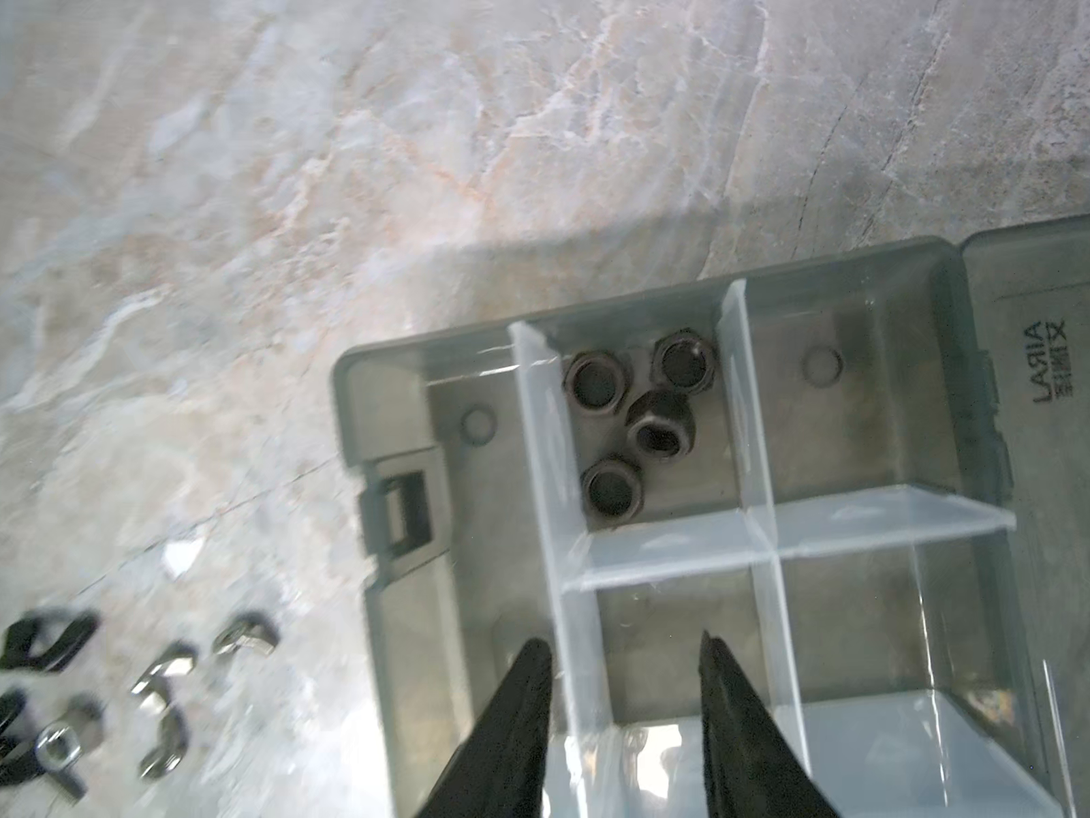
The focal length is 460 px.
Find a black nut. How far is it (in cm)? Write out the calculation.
Pixel: (659, 418)
Edges: (626, 425), (694, 425)
Span in the image = 694 − 626 = 68 px
True span ≈ 2.5 cm
Distance from the camera = focal length × true span ÷ span in the image = 460 × 2.5 ÷ 68 = 16.9 cm
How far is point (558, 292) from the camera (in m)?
0.191
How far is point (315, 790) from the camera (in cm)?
19.5
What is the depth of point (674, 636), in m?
0.181
